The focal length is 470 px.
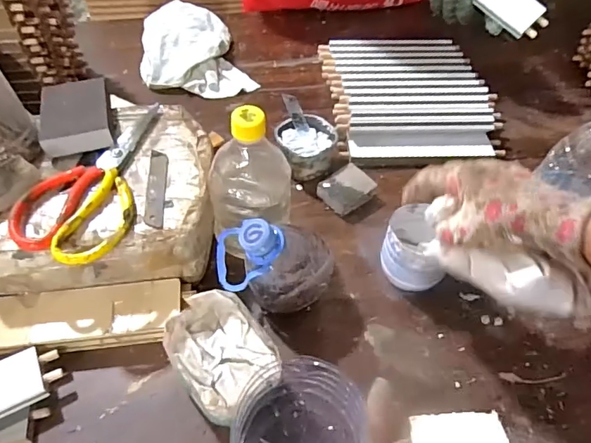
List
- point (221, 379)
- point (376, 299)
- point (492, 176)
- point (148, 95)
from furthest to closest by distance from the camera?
1. point (148, 95)
2. point (376, 299)
3. point (221, 379)
4. point (492, 176)

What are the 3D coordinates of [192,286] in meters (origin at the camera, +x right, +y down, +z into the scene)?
(-0.111, 0.070, 0.503)

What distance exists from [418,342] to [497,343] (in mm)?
81

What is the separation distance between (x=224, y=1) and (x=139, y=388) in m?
1.421

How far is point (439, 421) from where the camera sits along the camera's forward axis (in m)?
0.302

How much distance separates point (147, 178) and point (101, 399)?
217 mm

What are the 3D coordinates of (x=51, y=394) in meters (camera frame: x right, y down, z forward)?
(-0.225, 0.159, 0.426)

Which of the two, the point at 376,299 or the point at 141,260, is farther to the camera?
the point at 376,299

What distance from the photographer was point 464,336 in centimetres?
48.3

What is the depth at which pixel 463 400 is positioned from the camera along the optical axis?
44.3cm

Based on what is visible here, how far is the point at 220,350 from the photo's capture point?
0.423 metres

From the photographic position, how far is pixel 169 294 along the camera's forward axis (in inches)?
18.56

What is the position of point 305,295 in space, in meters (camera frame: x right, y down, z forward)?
(0.010, 0.071, 0.447)

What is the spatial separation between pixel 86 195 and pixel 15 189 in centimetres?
6.2

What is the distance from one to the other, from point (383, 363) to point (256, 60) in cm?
52.5

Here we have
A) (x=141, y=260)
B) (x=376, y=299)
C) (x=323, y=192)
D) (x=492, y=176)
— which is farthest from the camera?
(x=323, y=192)

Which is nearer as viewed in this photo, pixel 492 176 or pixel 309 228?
pixel 492 176

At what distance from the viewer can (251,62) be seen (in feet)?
2.496

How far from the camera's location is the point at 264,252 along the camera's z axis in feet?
1.358

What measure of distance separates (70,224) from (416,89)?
1.637 ft

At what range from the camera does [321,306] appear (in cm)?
50.3

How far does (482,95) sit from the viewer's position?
664 millimetres

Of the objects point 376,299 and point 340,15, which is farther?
point 340,15
